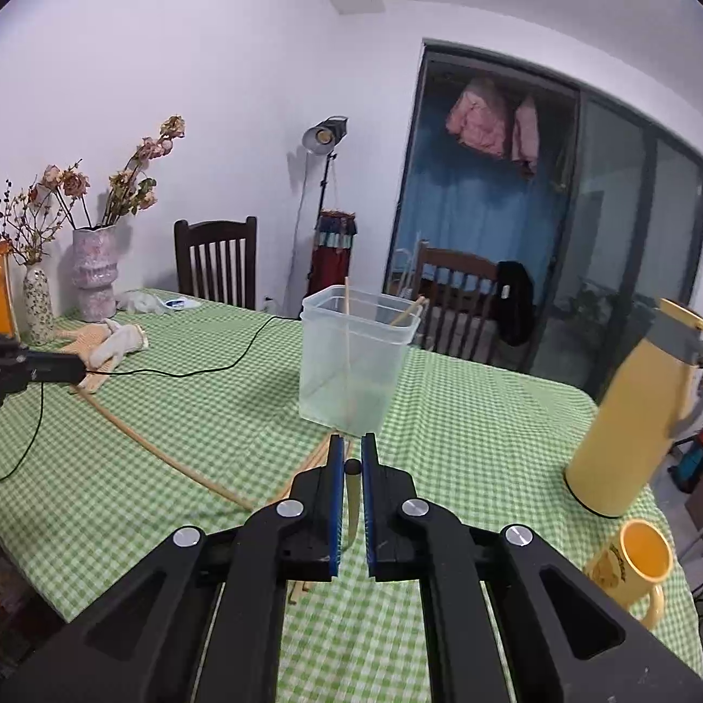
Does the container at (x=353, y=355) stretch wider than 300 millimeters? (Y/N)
N
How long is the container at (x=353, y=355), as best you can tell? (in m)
around 0.214 meters
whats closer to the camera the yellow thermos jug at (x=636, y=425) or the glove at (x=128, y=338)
It's the yellow thermos jug.
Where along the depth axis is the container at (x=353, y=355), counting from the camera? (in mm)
Roughly 417 millimeters.
